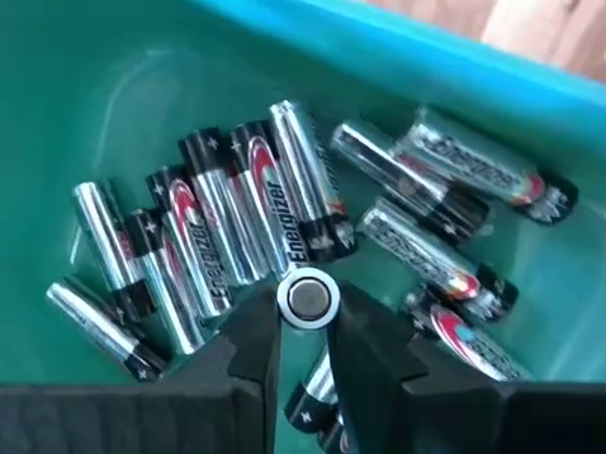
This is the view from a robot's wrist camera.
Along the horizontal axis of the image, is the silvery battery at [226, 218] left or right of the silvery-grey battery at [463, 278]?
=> left
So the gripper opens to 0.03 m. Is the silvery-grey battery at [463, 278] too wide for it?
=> no
